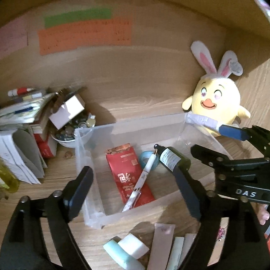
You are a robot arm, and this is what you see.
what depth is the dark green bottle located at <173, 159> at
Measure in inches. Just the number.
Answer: 8.7
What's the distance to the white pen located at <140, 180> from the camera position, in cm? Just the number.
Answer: 20.5
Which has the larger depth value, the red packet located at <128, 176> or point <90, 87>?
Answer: point <90, 87>
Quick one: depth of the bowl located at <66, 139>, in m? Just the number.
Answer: 0.227
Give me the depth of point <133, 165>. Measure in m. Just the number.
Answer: 0.230
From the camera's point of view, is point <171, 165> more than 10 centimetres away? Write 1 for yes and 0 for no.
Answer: 1
